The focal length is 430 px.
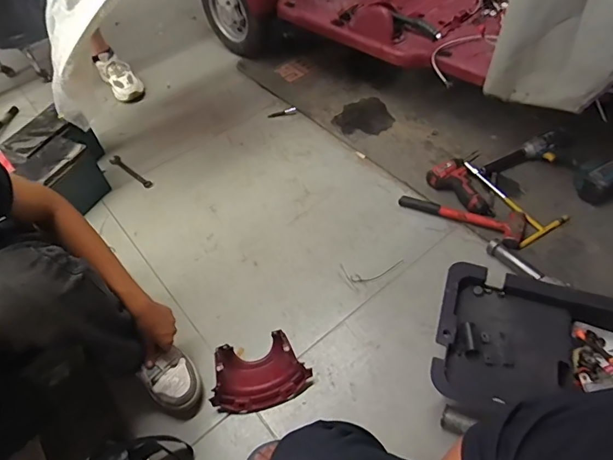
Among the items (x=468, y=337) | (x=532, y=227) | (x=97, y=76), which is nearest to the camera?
(x=468, y=337)

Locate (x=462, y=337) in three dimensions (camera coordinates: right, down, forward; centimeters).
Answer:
(32.7, 22.5, 90.4)

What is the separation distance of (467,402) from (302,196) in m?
0.744

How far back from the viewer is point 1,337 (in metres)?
0.539

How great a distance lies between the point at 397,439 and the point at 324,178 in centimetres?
77.7

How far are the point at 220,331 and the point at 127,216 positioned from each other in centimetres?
51.9

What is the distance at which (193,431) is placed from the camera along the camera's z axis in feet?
3.018

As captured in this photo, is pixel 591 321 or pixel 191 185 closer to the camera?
pixel 591 321

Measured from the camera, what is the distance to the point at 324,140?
1490 millimetres

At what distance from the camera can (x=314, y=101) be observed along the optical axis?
5.403 ft

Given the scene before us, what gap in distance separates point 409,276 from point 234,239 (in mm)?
497

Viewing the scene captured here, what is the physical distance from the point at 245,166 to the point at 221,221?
235mm

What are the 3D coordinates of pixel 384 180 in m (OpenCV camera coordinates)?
(0.246, -0.156, 1.353)

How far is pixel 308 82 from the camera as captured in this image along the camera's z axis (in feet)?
5.743

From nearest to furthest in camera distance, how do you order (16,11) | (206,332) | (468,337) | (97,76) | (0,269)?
(0,269)
(468,337)
(206,332)
(16,11)
(97,76)

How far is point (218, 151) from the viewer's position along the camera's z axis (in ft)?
4.890

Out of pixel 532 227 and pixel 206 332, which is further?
pixel 532 227

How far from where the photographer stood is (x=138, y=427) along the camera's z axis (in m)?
0.916

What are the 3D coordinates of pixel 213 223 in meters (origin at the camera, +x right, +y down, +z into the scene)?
(-0.277, -0.019, 1.284)

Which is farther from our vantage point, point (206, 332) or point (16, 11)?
point (16, 11)

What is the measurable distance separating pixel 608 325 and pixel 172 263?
107.5cm

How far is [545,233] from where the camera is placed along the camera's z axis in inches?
46.98

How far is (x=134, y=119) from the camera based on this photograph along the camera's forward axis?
1657mm
